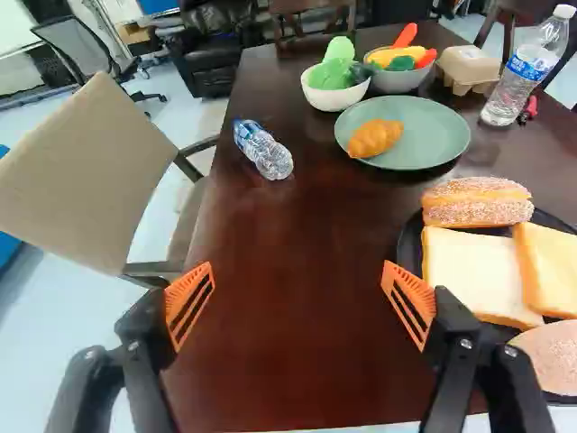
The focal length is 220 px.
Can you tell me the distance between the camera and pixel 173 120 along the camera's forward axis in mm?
2137

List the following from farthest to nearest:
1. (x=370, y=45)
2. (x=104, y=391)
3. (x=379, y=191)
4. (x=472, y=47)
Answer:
(x=370, y=45) → (x=472, y=47) → (x=379, y=191) → (x=104, y=391)

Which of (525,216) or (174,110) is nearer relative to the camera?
(525,216)

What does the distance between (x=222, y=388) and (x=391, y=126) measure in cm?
46.6

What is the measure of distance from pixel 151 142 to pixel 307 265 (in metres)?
0.618

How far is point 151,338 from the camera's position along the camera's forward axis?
99 millimetres

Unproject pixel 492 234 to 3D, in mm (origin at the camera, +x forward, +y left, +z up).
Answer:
(282, -260, -14)

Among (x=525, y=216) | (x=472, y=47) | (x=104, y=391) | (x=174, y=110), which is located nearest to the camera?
(x=104, y=391)

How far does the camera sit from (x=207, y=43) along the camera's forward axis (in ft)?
6.699

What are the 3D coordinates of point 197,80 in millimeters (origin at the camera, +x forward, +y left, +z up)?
(2122, 987, 1424)

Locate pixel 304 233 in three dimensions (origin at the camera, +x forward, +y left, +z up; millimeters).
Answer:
(331, -11, -14)

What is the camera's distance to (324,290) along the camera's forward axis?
27.7 centimetres

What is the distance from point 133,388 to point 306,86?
1.864ft

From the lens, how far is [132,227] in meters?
0.535

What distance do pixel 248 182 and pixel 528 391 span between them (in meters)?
0.405

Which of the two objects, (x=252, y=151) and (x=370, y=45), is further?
(x=370, y=45)

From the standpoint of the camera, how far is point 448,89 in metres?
0.529

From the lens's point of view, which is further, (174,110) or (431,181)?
(174,110)

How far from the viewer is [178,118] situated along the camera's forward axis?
2146 mm

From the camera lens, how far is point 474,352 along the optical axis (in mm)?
91

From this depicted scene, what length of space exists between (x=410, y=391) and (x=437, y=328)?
6.42 inches

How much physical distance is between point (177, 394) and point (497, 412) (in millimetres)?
275

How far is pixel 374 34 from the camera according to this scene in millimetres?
819
